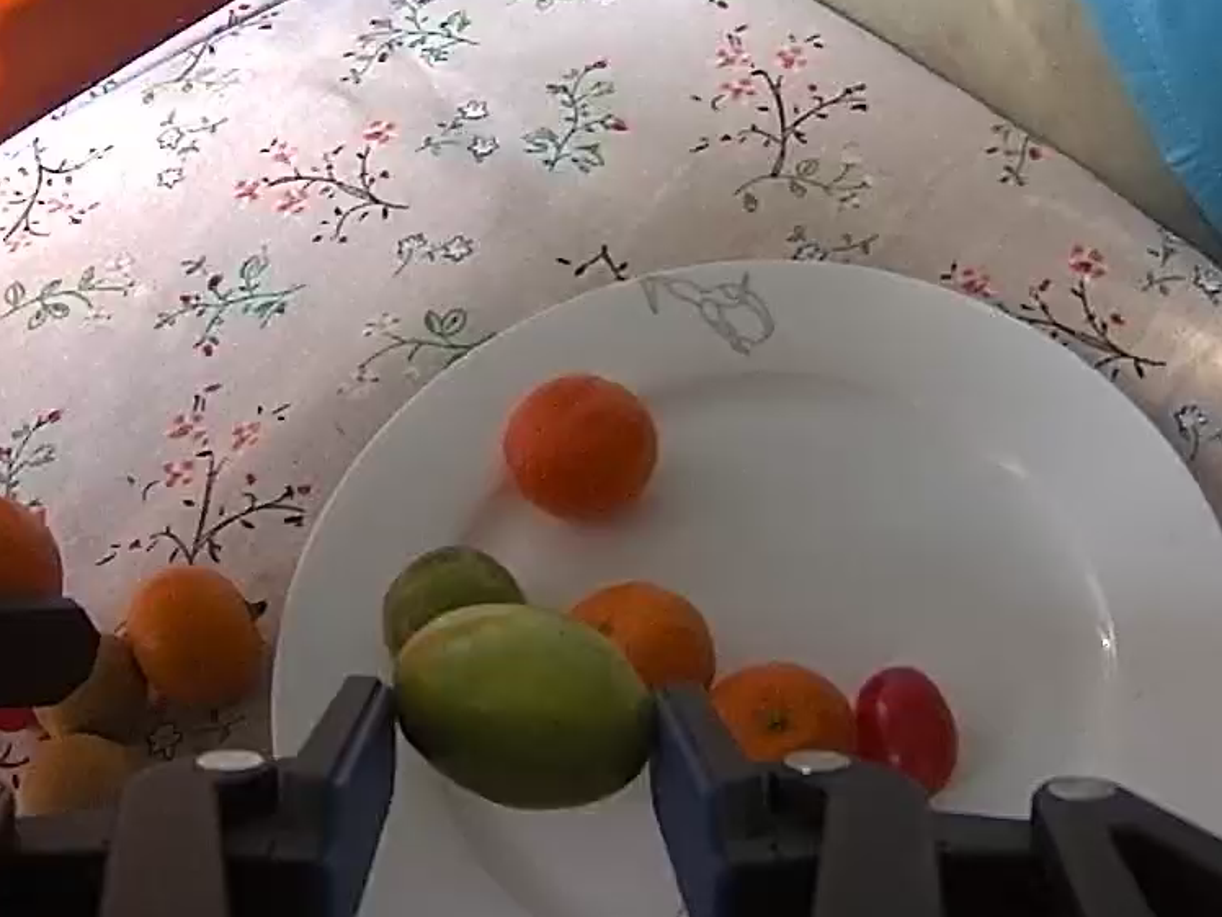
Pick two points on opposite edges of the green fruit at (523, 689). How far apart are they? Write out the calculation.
Actual span: about 2.4 cm
Endpoints: (523, 603), (523, 809)
Span in the image = 809 - 603 = 206 px
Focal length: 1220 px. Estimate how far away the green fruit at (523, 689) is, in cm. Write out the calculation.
Depth = focal length * actual span / span in the image = 1220 * 2.4 / 206 = 14.2 cm
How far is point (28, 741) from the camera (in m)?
0.26
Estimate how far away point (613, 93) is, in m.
0.37
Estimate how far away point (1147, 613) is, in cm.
22.5
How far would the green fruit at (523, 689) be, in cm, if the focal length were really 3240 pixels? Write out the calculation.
Depth = focal length * actual span / span in the image = 3240 * 2.4 / 206 = 37.7 cm
